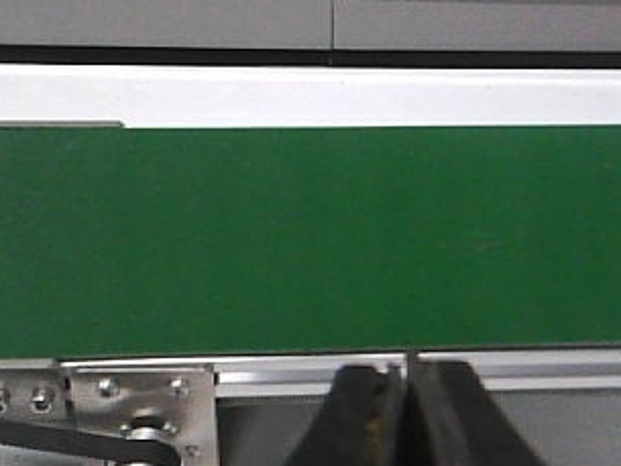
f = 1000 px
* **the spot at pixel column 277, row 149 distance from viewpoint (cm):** 45.9
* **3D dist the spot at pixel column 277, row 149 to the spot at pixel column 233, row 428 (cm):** 12.7
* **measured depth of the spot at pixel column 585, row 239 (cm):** 40.3
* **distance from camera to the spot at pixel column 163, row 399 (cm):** 36.3
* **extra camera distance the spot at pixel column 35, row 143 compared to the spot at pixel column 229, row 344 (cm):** 10.6
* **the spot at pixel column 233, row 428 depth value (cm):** 41.4
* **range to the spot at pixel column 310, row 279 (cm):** 38.9
